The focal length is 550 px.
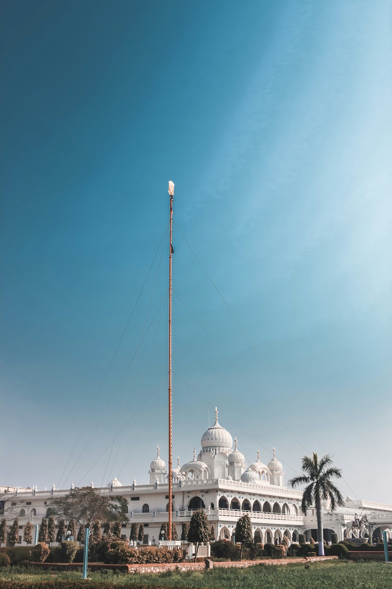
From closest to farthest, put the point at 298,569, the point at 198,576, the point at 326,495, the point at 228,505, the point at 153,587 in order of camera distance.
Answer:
the point at 153,587, the point at 198,576, the point at 298,569, the point at 326,495, the point at 228,505

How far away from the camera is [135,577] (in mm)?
21344

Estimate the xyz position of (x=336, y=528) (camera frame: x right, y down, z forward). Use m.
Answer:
(15.70, 26.10, 61.53)

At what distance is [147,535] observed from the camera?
53094mm

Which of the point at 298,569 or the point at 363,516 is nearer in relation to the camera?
the point at 298,569

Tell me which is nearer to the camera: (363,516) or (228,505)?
(228,505)

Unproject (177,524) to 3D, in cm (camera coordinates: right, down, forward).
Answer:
(-176, 2159, 5178)

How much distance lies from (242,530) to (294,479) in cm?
1222

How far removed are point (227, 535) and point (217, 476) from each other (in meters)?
12.1

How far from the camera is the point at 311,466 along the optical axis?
44625 millimetres

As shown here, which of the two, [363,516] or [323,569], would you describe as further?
[363,516]

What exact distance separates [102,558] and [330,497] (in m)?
22.4

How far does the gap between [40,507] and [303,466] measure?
33309 millimetres

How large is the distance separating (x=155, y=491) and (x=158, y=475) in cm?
1195

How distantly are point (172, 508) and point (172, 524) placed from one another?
29.1 feet

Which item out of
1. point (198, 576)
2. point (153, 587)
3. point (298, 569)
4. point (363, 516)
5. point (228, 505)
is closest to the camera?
point (153, 587)

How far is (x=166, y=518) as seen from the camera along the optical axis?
53062 millimetres

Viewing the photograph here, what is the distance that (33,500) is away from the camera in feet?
207

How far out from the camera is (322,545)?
132ft

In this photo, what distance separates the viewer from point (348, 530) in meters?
64.8

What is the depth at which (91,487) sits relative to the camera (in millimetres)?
51875

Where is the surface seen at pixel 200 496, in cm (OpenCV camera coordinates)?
(47, 1949, 5316)

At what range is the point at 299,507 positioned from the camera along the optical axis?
219 feet
